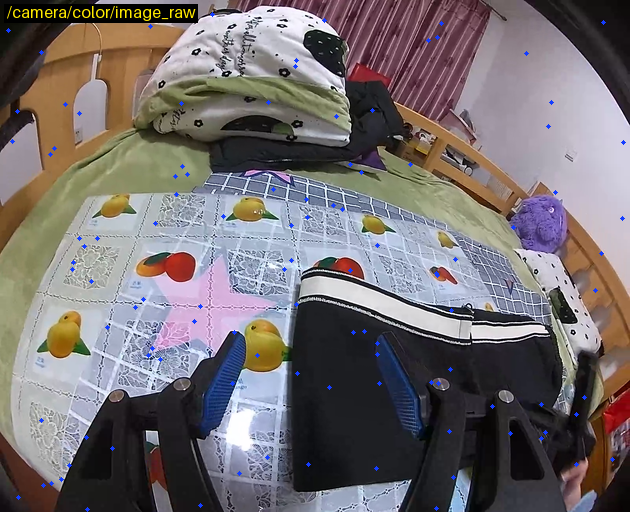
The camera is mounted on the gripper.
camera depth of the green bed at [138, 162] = 41.3 centimetres.
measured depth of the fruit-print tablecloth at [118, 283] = 22.9 centimetres.
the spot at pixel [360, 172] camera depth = 70.0 centimetres.
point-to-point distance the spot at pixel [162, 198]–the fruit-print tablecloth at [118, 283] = 18.3 centimetres.
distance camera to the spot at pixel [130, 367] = 17.6 centimetres.
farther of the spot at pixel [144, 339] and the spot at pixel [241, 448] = The spot at pixel [144, 339].
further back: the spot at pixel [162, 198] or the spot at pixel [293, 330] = The spot at pixel [162, 198].
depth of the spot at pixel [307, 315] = 26.2 centimetres.
